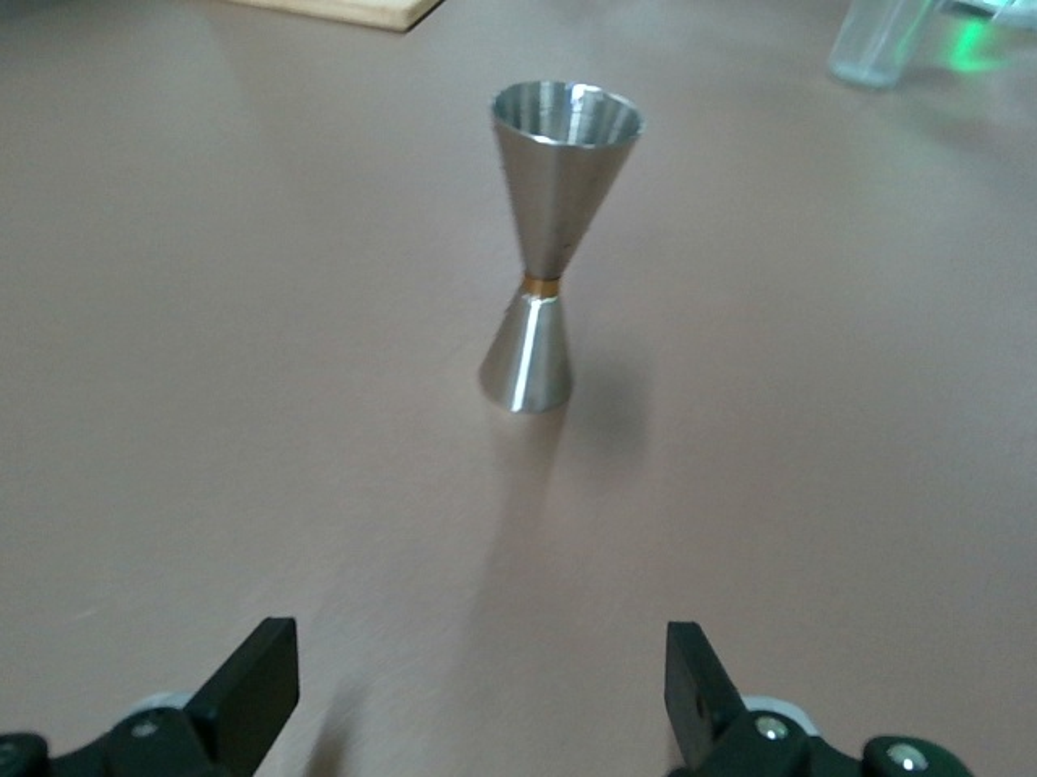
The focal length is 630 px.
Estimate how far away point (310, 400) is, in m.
0.249
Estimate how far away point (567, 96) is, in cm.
19.5
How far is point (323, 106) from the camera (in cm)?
44.7
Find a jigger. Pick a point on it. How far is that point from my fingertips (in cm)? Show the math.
Where the fingertips would meet: pixel (485, 632), depth ≈ 16.4 cm
Jigger: pixel (553, 170), depth ≈ 18.0 cm
Ahead = object depth - fingertip depth = 18.0 - 16.4 = 1.6 cm
Right of the fingertips ≈ 1.9 cm
Down from the fingertips ≈ -12.7 cm
Distance = √(ahead² + right² + down²) = √(1.6² + 1.9² + (-12.7)²) = 12.9 cm
